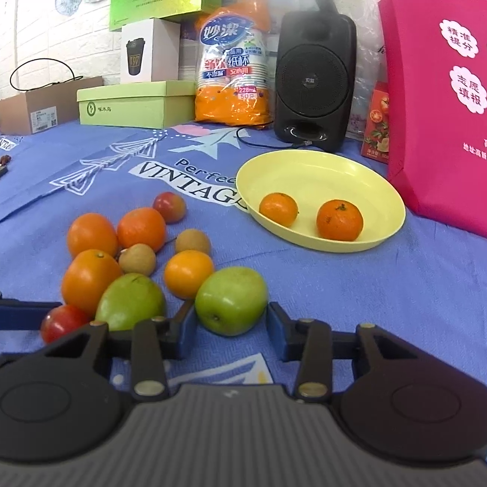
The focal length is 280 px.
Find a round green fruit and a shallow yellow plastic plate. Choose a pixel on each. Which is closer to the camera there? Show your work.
Round green fruit: at (230, 300), depth ~ 12.8 cm
Shallow yellow plastic plate: at (321, 169), depth ~ 34.4 cm
Compare the depths: 12.8 < 34.4
Answer: round green fruit
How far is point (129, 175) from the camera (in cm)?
32.8
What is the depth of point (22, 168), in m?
0.374
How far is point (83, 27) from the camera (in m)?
0.595
